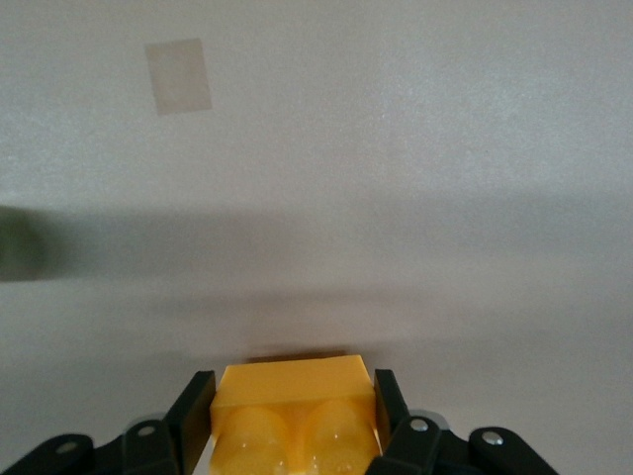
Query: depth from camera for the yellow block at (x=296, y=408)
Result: The yellow block at (x=296, y=408) sits about 0.143 m away.
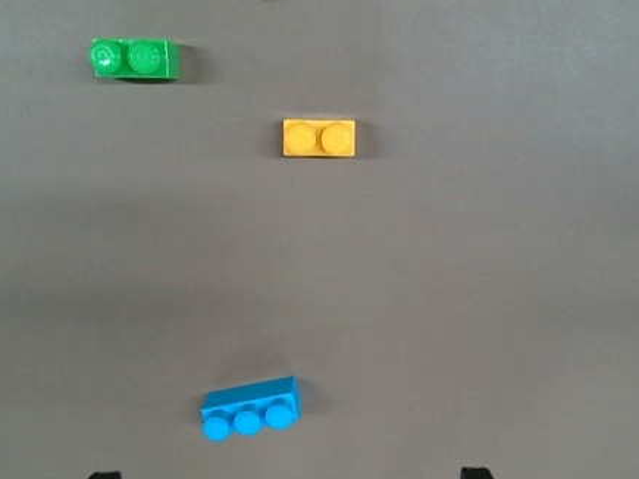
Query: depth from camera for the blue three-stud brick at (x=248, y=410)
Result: The blue three-stud brick at (x=248, y=410) sits about 0.560 m away.
